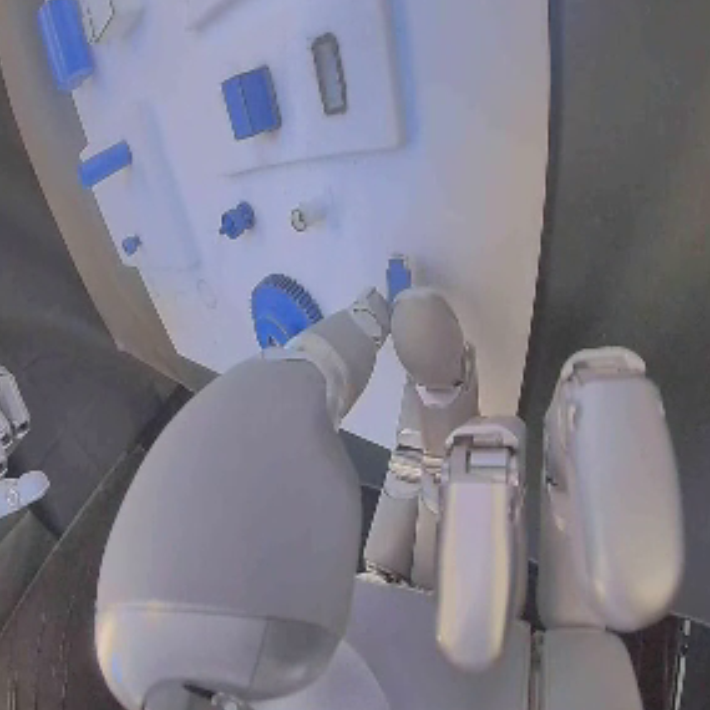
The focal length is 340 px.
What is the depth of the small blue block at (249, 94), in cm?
12.1
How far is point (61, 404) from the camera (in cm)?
87.2
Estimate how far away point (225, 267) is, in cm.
23.3
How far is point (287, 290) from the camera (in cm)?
19.3
